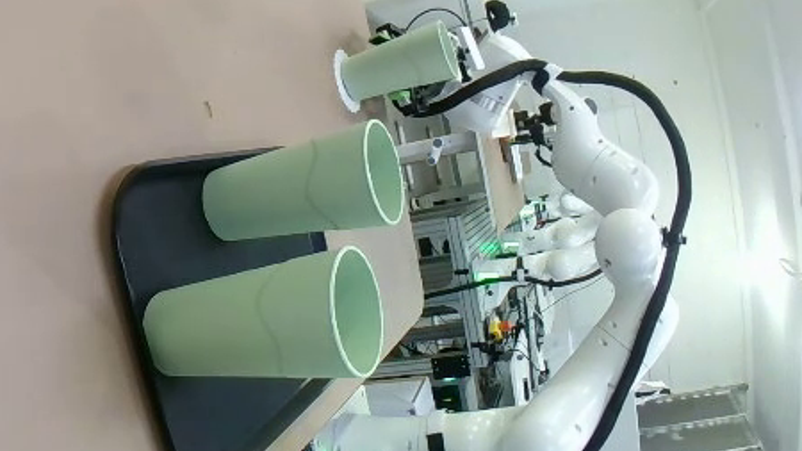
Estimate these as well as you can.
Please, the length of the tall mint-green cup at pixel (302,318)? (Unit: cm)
16.9 cm
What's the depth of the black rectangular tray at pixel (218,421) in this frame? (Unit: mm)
531 mm
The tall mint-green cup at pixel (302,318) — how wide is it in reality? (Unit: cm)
7.2 cm
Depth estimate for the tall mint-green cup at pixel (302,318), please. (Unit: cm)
39.3 cm
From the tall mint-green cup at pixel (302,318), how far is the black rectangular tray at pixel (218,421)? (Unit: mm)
185 mm
